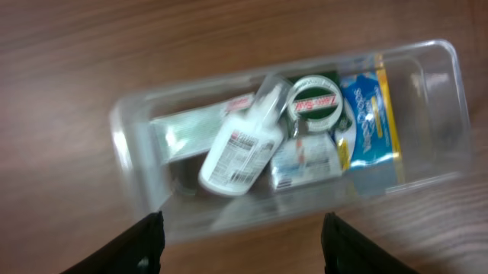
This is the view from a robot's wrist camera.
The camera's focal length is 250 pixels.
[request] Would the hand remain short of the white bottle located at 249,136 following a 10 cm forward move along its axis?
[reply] Yep
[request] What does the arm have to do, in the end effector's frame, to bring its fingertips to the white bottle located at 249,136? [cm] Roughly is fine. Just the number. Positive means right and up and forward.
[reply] [1, -4, 17]
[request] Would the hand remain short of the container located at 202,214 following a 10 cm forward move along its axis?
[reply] Yep
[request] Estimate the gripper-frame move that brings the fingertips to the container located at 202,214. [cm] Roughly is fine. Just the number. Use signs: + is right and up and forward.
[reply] [-5, -15, 17]
